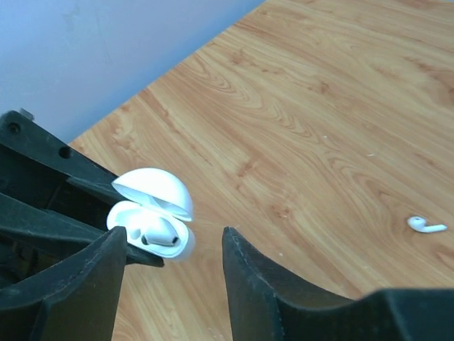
the small white earbud seen at x=416, y=222 offset left or right	25.2 centimetres to the right.
tool tip to the white charging case seen at x=155, y=193	2.3 centimetres.
end effector to the small white earbud seen at x=416, y=222 axial	11.6 centimetres.
